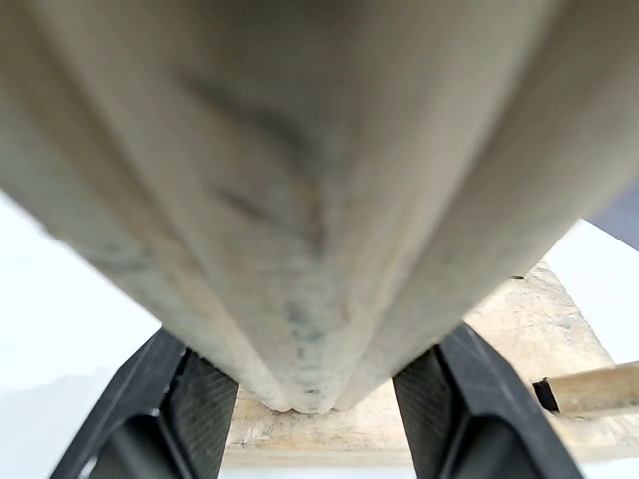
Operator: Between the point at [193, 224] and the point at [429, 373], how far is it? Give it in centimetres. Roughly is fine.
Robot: From the point at [429, 373] to the point at [193, 224] it is 6 centimetres.
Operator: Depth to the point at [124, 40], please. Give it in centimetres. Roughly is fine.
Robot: The distance between the lens and the point at [124, 40] is 3 centimetres.
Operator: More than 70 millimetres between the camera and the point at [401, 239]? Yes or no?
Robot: no
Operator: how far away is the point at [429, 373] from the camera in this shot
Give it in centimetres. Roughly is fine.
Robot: The depth of the point at [429, 373] is 7 centimetres.
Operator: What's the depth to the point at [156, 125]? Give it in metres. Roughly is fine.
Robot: Relative to the camera, the point at [156, 125] sits at a depth of 0.04 metres.
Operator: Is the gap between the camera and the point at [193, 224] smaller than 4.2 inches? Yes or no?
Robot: yes
